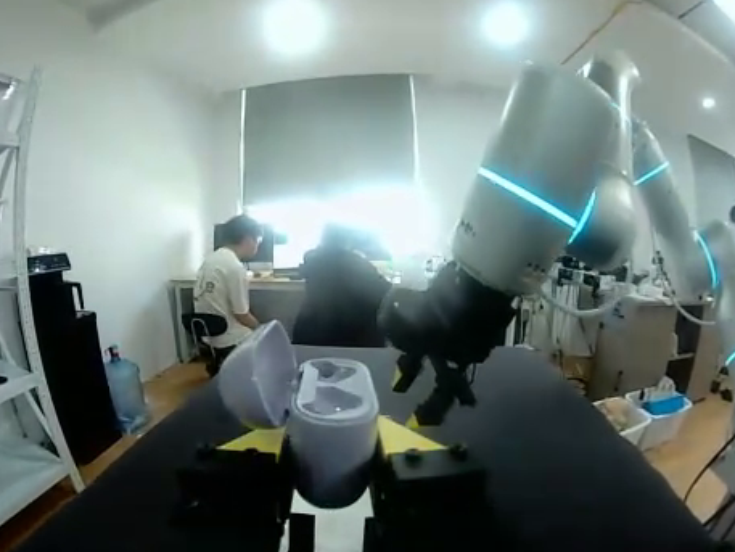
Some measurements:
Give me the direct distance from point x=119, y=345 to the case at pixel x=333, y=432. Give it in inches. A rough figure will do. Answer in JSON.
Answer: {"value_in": 92}
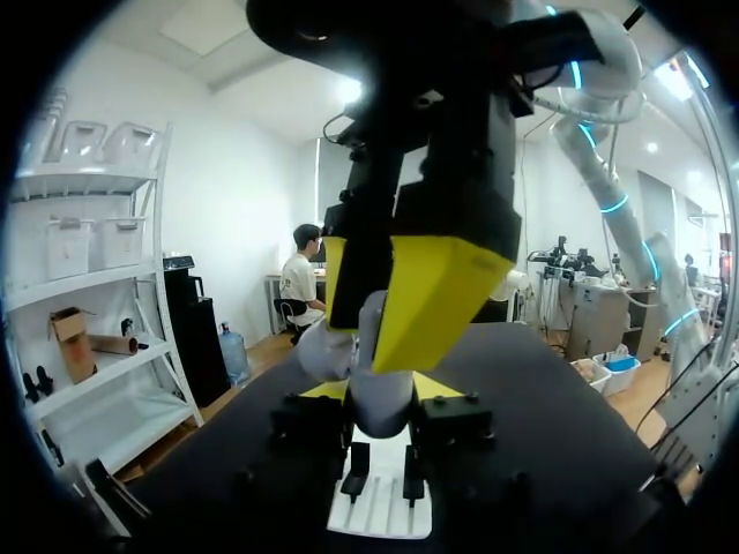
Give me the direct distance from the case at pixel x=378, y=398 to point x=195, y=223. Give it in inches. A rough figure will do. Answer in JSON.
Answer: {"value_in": 85}
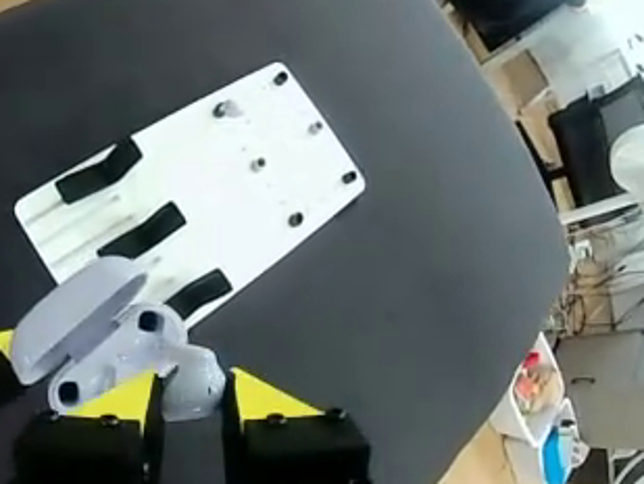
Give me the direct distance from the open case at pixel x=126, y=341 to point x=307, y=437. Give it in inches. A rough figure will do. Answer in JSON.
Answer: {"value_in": 3}
